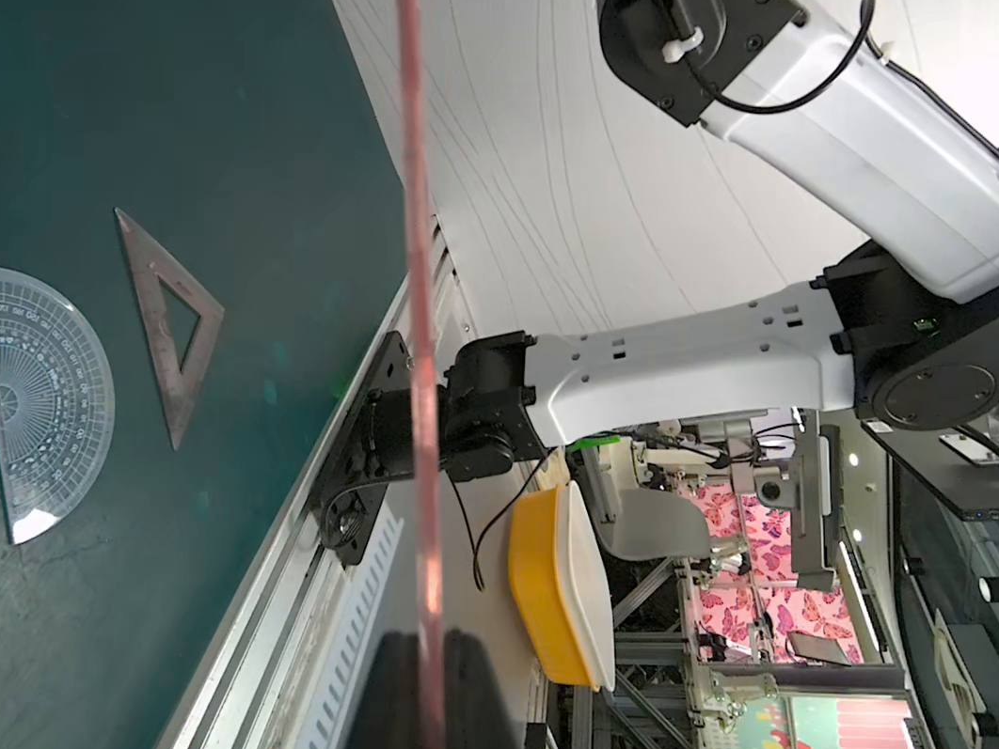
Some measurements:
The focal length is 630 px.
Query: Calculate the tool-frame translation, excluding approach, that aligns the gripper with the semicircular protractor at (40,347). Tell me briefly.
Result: Move 17 cm to the left and 4 cm down.
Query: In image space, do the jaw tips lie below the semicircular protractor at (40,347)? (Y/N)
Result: Y.
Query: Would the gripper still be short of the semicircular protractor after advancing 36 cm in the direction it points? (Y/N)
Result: N.
